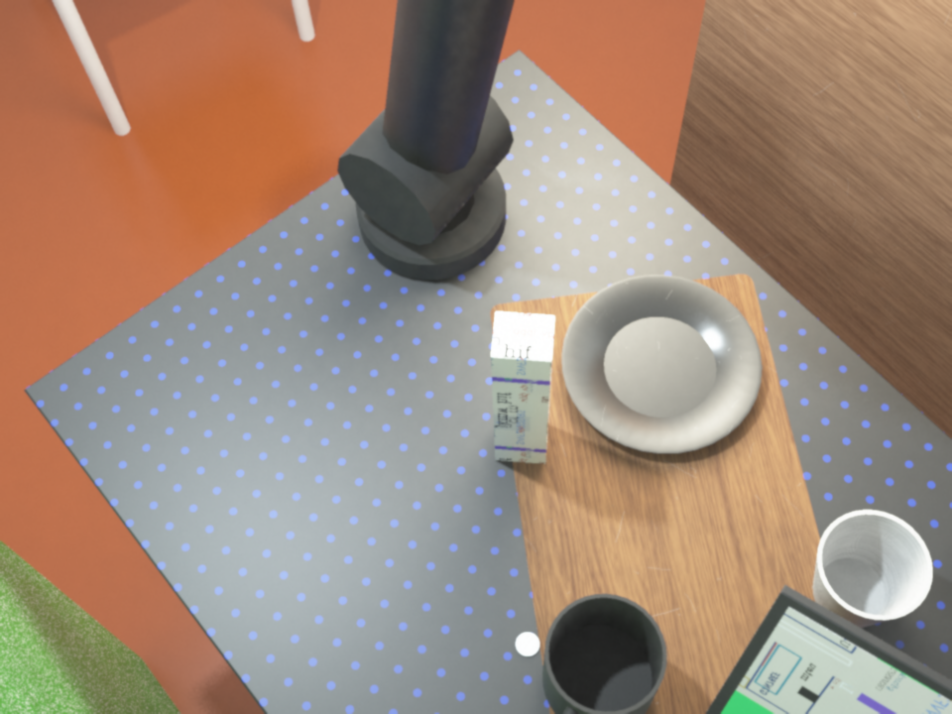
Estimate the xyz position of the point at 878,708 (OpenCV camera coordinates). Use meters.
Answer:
(0.264, 0.231, 0.814)

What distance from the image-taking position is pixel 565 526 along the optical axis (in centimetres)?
105.1

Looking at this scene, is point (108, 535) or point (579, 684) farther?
point (108, 535)

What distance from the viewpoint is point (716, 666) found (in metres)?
0.995

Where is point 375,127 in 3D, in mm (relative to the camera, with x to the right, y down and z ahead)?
(-86, -197, 1063)

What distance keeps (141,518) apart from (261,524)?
104 millimetres

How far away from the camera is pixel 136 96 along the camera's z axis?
88.55 inches

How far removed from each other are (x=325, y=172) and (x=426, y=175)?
1.157 m

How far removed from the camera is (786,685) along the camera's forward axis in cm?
85.1

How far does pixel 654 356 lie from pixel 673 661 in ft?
0.893

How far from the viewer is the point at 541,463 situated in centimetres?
107.5

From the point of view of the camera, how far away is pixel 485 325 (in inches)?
44.84

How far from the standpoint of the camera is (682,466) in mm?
1071

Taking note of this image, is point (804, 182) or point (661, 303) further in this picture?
point (804, 182)

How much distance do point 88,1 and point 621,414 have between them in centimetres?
169.6

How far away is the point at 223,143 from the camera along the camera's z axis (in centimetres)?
219.7

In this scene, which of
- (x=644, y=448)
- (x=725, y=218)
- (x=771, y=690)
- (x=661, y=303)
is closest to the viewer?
(x=771, y=690)
